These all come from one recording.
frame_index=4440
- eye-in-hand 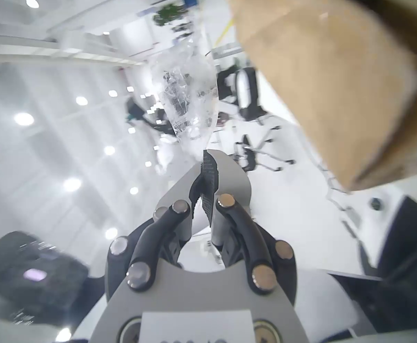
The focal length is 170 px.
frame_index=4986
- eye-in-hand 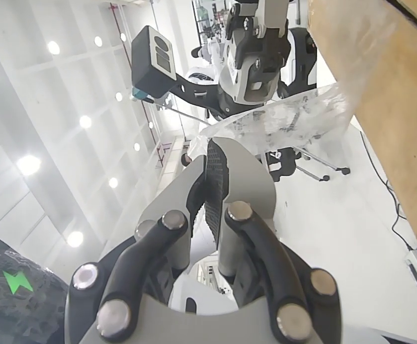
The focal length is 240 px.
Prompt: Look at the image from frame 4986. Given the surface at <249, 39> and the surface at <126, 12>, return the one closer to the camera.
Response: The closer one is the surface at <249, 39>.

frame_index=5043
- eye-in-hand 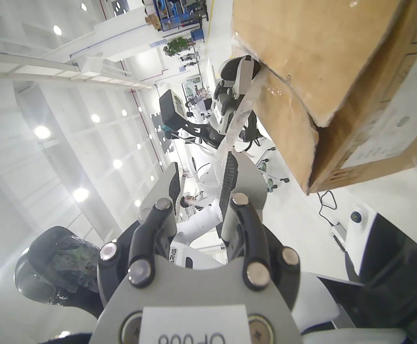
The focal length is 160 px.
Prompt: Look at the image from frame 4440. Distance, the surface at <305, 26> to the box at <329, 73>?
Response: ~4 cm

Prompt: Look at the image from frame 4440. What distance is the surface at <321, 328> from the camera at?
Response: Estimated at 34 cm.

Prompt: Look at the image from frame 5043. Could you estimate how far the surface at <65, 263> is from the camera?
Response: Close to 37 cm.

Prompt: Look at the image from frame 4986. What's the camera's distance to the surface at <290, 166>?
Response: I'd say 206 cm.

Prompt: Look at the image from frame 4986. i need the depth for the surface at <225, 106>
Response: 27 cm from the camera.

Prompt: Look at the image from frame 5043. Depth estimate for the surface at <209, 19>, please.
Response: 392 cm.

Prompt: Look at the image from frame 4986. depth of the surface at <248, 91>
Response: It's roughly 22 cm from the lens.

